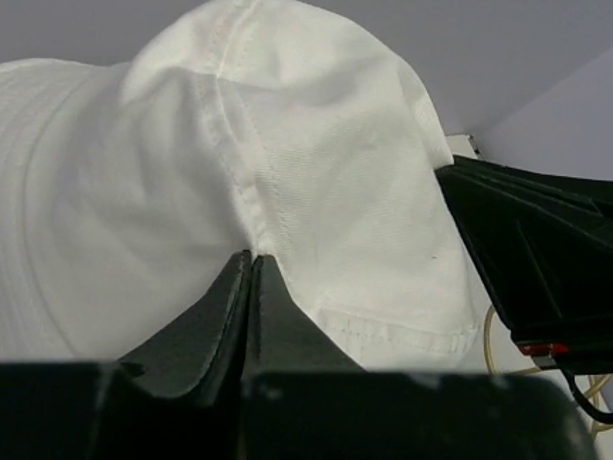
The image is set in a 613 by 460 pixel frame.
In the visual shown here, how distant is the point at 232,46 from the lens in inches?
6.30

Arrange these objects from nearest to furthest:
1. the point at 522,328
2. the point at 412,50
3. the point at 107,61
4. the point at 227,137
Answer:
the point at 227,137 → the point at 522,328 → the point at 107,61 → the point at 412,50

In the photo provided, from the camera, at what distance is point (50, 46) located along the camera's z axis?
0.328m

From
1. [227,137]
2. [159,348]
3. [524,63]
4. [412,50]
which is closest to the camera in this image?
[159,348]

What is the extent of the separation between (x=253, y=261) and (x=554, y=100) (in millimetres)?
860

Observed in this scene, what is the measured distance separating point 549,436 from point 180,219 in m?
0.127

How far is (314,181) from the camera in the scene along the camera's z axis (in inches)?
6.37

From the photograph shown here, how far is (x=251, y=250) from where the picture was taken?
0.472 ft

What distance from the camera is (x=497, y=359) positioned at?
0.744m

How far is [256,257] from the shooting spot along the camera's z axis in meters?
0.140

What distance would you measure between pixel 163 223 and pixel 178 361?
3.10 inches

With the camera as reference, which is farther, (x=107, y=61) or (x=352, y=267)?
(x=107, y=61)

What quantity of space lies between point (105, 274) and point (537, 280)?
0.168m

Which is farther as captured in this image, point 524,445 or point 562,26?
point 562,26

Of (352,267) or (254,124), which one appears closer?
(254,124)

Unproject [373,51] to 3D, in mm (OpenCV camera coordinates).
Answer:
(24, -62, 194)

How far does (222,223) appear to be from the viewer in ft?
0.473

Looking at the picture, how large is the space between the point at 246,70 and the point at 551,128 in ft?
2.740

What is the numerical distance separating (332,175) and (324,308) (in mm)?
39

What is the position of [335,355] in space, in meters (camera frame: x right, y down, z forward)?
(0.004, 0.018, 0.083)

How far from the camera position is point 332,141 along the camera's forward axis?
166 millimetres

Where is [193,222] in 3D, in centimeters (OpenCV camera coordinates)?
(-3.0, -0.2, 14.7)

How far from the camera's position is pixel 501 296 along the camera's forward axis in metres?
0.244
